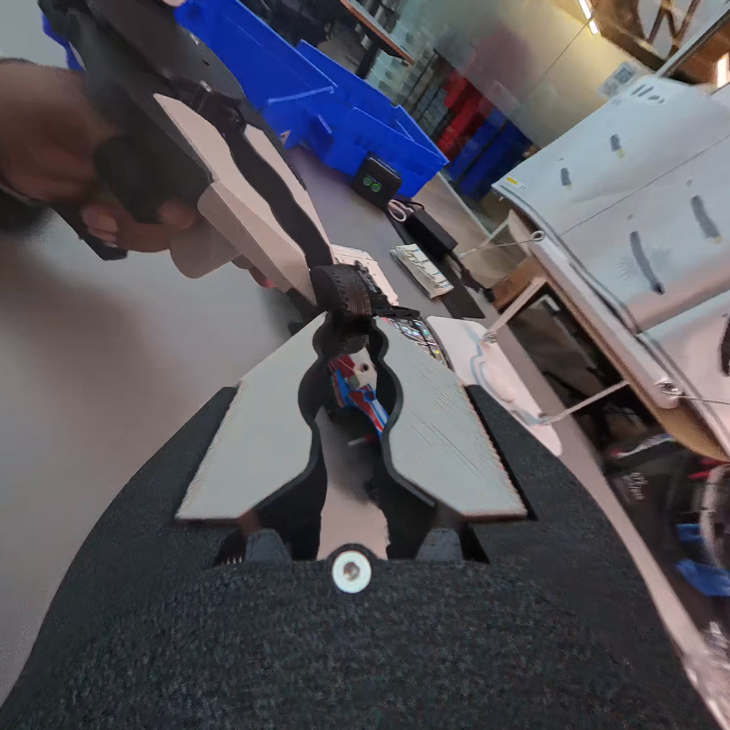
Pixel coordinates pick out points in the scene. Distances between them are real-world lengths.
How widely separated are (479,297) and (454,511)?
24.85 inches

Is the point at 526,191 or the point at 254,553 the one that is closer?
the point at 254,553

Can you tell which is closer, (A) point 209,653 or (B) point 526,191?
(A) point 209,653

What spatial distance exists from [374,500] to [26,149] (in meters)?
0.286

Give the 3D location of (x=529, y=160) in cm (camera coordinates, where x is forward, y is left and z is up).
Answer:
(42.0, -20.2, 25.4)

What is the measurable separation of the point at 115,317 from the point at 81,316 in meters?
0.018

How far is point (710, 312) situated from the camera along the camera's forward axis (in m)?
0.296

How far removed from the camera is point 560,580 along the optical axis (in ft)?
0.187

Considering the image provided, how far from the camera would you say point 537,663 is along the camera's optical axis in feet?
0.149

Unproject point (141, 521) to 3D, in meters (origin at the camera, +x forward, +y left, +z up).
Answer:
(0.062, 0.041, -0.028)

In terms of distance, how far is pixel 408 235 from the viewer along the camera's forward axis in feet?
2.023

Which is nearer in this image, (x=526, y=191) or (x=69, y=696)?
(x=69, y=696)

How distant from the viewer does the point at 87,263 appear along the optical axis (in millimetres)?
233

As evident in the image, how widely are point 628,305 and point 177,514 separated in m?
0.388

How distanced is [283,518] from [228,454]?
19 mm

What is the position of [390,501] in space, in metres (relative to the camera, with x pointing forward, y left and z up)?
(0.076, -0.005, -0.030)

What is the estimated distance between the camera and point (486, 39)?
3990 millimetres

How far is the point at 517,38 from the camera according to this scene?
374.8 cm

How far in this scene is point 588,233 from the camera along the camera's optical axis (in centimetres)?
35.4

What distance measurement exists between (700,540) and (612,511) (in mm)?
86

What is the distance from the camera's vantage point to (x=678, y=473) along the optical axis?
455mm
